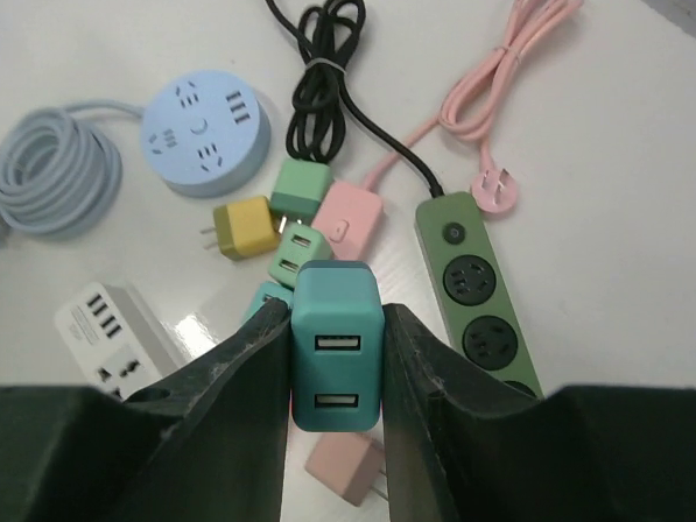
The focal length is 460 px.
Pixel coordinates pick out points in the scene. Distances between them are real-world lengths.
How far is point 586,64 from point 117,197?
42.5 cm

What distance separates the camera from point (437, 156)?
14.89 inches

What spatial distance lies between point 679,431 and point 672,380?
0.36 meters

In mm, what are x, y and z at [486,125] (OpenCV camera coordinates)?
(108, -105, 352)

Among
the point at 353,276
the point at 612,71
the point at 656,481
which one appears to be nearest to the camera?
the point at 656,481

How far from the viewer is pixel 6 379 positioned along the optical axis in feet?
1.25

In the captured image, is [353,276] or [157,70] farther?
[157,70]

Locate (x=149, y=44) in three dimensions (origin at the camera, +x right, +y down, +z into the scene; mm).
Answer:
(-196, -213, 443)

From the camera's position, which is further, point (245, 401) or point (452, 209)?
point (452, 209)

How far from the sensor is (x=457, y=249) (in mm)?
330

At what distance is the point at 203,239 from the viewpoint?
0.39 m

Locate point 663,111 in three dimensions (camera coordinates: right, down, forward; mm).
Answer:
(255, -121, 364)

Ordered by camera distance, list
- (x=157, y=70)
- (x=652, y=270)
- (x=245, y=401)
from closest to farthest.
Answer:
(x=245, y=401), (x=652, y=270), (x=157, y=70)

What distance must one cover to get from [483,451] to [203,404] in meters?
0.04

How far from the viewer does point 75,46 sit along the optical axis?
0.46 m

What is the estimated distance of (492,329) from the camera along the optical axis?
12.28 inches

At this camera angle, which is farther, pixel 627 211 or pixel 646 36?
pixel 646 36

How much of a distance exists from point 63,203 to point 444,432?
40.2cm

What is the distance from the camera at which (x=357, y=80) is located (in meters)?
0.40

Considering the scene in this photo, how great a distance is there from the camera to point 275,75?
0.41 m

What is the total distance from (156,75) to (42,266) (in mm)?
206

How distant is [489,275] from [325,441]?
160 millimetres

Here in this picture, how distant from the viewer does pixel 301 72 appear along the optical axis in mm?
413
